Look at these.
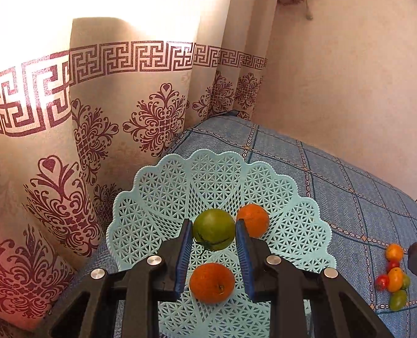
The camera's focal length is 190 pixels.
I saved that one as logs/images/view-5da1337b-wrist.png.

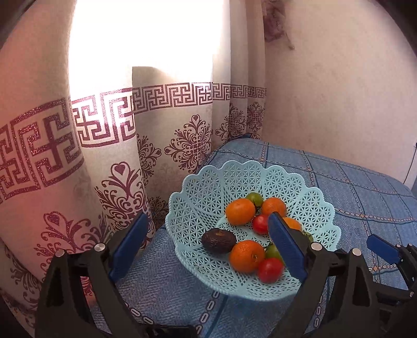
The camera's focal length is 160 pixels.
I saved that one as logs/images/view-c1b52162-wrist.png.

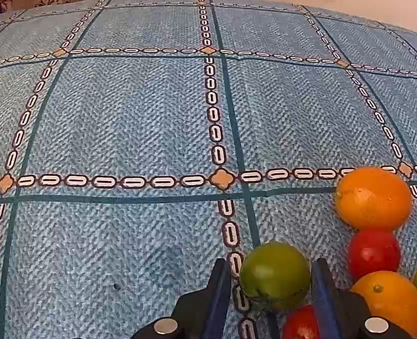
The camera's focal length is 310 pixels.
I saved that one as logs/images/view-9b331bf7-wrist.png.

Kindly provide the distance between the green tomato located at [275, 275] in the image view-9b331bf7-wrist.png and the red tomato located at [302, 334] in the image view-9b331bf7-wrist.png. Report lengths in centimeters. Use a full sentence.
In the real scene, the green tomato located at [275, 275] in the image view-9b331bf7-wrist.png and the red tomato located at [302, 334] in the image view-9b331bf7-wrist.png are separated by 2.6 cm, point to point.

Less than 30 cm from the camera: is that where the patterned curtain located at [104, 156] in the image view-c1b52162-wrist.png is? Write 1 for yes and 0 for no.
1

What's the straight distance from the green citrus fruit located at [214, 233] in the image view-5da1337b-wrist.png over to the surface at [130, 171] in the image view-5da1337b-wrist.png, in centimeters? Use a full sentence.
The green citrus fruit located at [214, 233] in the image view-5da1337b-wrist.png and the surface at [130, 171] in the image view-5da1337b-wrist.png sit about 27.4 cm from each other.

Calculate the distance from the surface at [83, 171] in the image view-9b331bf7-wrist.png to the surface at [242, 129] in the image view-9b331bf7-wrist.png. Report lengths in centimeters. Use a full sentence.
distance from the surface at [83, 171] in the image view-9b331bf7-wrist.png to the surface at [242, 129] in the image view-9b331bf7-wrist.png is roughly 9.7 cm

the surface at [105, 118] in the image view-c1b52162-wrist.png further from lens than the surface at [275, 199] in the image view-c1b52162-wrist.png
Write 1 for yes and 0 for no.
0

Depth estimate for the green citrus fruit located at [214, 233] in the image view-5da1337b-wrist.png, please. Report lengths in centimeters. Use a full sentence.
Judging by eye, the green citrus fruit located at [214, 233] in the image view-5da1337b-wrist.png is 11.6 cm from the camera.

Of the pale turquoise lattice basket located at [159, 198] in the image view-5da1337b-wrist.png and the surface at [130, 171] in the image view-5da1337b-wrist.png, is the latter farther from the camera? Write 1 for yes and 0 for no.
1

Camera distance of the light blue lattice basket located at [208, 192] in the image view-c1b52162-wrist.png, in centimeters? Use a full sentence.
The image puts the light blue lattice basket located at [208, 192] in the image view-c1b52162-wrist.png at a depth of 24.2 cm.

